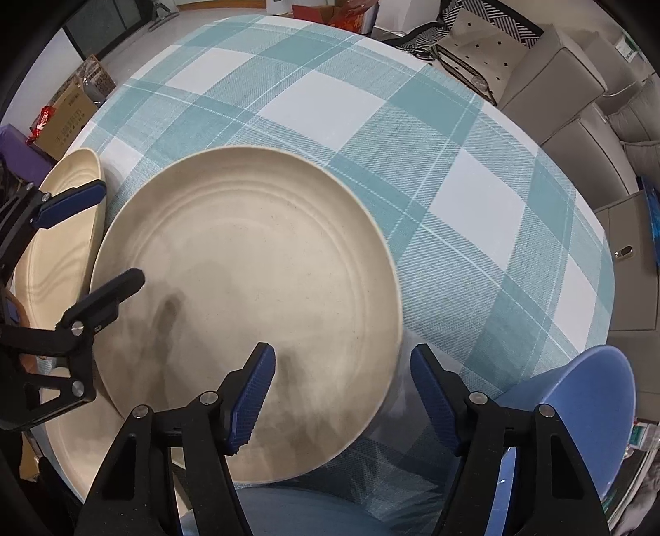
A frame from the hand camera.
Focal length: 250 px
### How far from the large beige plate @ (248,297) is the point at (337,186) (centimetres)? Number only.
8.1

### From the camera's point of view, which is nearer: the point at (429,309) or the point at (308,162)?
point at (308,162)

### Tell me the distance from the viewpoint to the large beige plate @ (248,297). (in centimetres) Number only.
14.2

### What's the camera's distance to the point at (363,473) (centimetres)? Number only.
13.6

